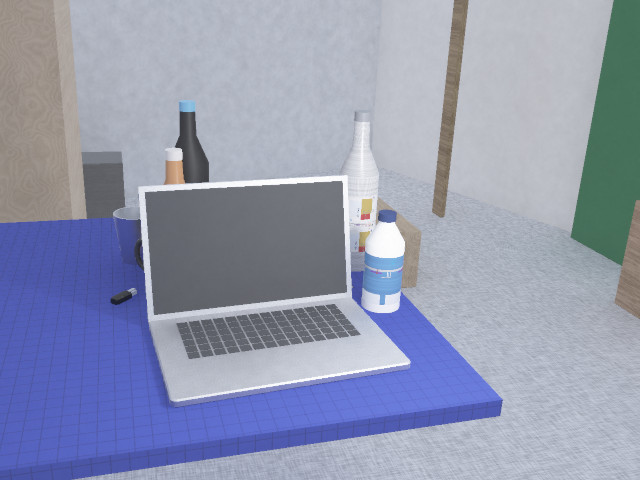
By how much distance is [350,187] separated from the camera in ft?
4.118

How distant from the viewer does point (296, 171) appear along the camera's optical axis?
16.036 feet

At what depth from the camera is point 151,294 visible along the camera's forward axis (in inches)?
41.51

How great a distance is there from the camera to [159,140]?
13.757ft

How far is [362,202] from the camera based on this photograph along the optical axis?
1262mm

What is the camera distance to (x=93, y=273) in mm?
1248

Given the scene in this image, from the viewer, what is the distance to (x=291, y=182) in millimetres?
1114

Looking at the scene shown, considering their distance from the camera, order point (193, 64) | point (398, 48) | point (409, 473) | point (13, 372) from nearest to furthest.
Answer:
1. point (13, 372)
2. point (409, 473)
3. point (193, 64)
4. point (398, 48)

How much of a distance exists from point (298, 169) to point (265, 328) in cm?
389.8

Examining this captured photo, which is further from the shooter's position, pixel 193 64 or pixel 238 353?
pixel 193 64

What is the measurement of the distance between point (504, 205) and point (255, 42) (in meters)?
1.901

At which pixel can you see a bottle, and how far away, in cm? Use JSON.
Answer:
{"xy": [383, 265], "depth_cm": 111.5}

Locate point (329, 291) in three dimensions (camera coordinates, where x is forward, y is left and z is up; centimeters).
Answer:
(115.7, -1.6, -8.8)

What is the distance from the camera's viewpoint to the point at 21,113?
6.564 ft

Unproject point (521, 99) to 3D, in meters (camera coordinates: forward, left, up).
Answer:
(4.061, -1.203, 0.839)

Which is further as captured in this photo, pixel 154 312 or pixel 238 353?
pixel 154 312

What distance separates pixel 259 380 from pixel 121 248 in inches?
20.02

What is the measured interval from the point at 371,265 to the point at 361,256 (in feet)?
0.580
